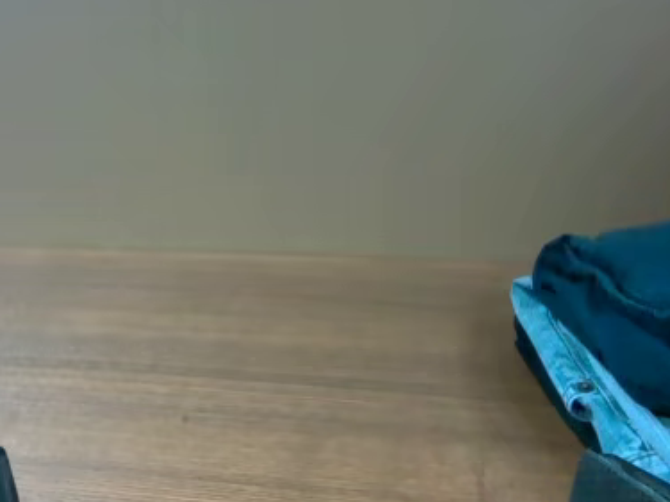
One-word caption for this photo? Clothes
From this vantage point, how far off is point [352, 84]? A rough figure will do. Its depth is about 0.56 metres.
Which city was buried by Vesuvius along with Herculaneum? Pompeii
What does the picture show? Some folded fabric in dark teal and light blue denim sits at the right of a mostly bare wooden surface, in front of a plain greyish wall.
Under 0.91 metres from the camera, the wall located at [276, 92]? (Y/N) Y.
